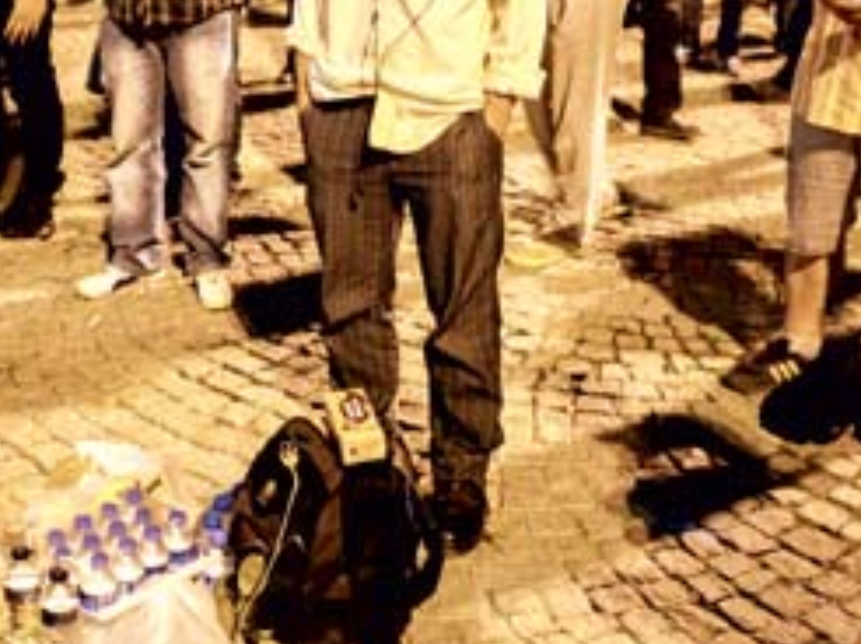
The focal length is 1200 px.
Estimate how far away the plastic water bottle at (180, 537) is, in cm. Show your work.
Edge pixels: (172, 508), (184, 565)
Physical span: about 15.7 cm
Apparent span = sqrt((184 - 172)^2 + (565 - 508)^2) = 58 px
Distance from the camera = focal length * physical span / apparent span = 1200 * 15.7 / 58 = 324.8 cm
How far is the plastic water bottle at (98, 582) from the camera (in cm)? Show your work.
Edge pixels: (90, 554), (104, 608)
Physical span: about 14.4 cm
Apparent span = sqrt((104 - 90)^2 + (608 - 554)^2) = 56 px
Distance from the camera = focal length * physical span / apparent span = 1200 * 14.4 / 56 = 308.6 cm
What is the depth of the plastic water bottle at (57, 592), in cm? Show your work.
Edge pixels: (58, 564), (58, 626)
Physical span: about 16.0 cm
Apparent span = 626 - 564 = 62 px
Distance from the camera = focal length * physical span / apparent span = 1200 * 16.0 / 62 = 309.7 cm
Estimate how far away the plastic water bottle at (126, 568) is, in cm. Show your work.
Edge pixels: (117, 538), (134, 591)
Physical span: about 14.1 cm
Apparent span = sqrt((134 - 117)^2 + (591 - 538)^2) = 56 px
Distance from the camera = focal length * physical span / apparent span = 1200 * 14.1 / 56 = 302.1 cm
